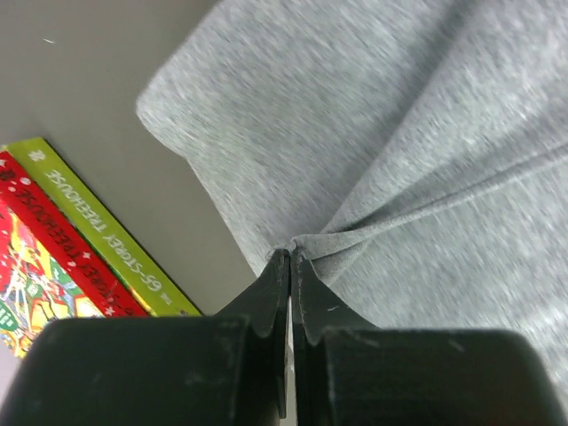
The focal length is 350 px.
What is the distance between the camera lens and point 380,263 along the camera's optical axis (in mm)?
151

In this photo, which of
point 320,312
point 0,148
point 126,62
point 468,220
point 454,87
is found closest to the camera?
point 320,312

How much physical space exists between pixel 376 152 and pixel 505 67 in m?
0.05

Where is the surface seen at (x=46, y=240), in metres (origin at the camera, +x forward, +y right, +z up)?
(0.181, -0.128, -0.014)

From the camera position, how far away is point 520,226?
0.12 metres

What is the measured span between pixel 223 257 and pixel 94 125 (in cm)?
10.2

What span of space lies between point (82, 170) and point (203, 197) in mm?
90

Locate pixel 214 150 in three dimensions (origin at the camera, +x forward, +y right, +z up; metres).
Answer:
(0.154, -0.033, 0.028)

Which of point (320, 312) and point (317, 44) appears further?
point (317, 44)

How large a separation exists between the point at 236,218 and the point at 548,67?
0.428 ft

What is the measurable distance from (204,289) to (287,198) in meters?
0.09

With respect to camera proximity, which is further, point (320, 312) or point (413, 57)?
point (413, 57)

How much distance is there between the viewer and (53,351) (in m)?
0.03

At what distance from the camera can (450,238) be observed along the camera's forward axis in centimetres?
13.4

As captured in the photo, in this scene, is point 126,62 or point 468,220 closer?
point 468,220

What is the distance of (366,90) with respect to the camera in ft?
0.41

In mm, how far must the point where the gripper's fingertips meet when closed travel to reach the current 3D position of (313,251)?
11

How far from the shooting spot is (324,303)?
88 millimetres

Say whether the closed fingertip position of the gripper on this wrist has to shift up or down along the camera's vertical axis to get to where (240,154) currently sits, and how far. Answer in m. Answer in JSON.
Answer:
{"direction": "up", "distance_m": 0.045}

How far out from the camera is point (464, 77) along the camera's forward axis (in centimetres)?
10.6

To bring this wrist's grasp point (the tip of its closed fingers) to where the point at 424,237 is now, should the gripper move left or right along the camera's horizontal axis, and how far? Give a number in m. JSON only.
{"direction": "right", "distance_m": 0.054}

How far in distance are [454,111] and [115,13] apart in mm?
150

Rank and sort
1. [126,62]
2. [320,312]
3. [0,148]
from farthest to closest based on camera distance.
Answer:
[0,148] > [126,62] > [320,312]

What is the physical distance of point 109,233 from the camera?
207 millimetres

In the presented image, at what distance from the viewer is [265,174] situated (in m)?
0.15

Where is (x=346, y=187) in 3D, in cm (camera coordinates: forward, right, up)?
(14.2, 2.4, 1.1)

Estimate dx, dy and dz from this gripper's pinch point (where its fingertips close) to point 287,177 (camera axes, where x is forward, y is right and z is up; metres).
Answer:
(-0.001, -0.001, 0.035)
